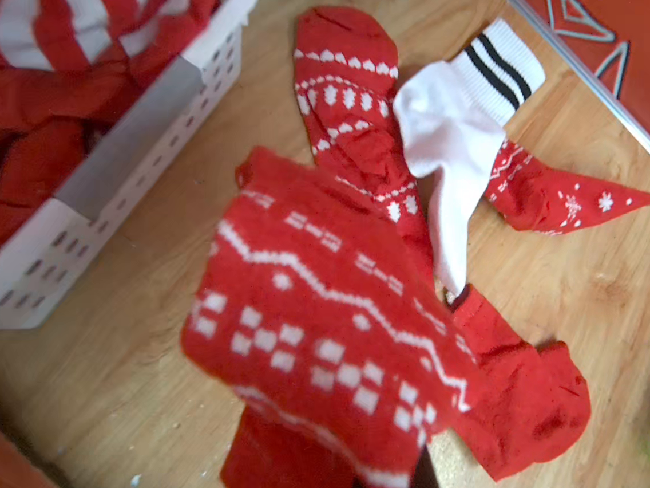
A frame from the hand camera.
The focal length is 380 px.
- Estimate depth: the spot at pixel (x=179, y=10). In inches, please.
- 8.3 inches
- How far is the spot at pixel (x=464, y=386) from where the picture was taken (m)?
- 0.079 meters
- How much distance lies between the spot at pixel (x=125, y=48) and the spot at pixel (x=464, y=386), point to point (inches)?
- 9.7 inches
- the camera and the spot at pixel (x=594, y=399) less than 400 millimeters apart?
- yes
